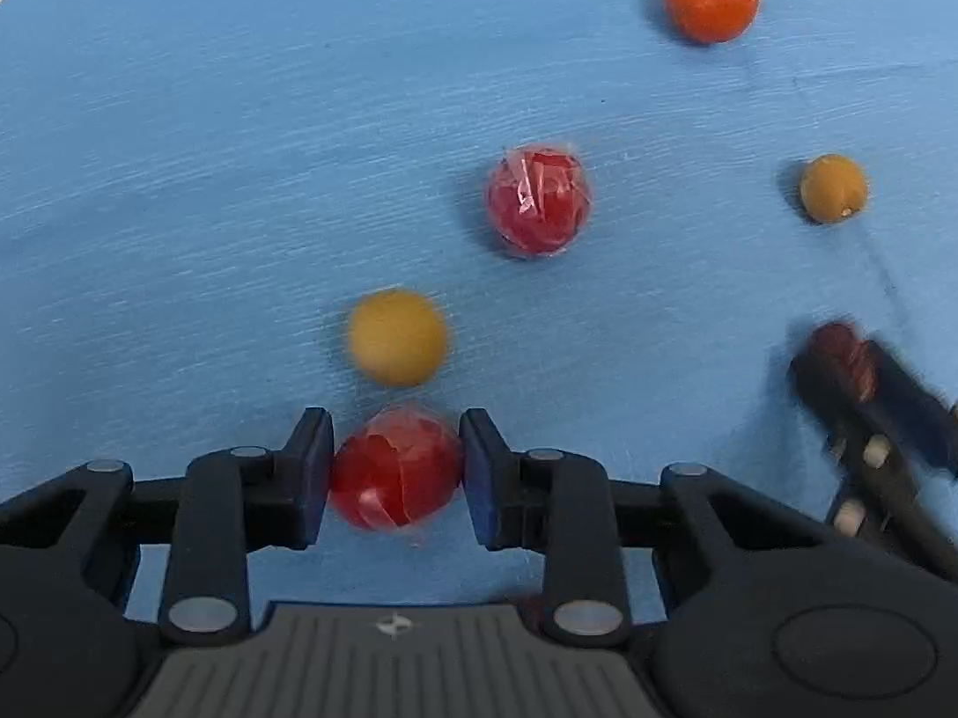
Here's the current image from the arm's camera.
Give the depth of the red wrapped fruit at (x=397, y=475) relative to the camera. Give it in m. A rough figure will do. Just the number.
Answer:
0.13
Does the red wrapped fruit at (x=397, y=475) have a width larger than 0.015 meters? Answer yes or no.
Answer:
Yes
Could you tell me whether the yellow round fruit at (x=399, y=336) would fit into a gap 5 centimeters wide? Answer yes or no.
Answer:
Yes
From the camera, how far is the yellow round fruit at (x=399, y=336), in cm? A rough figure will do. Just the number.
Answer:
16
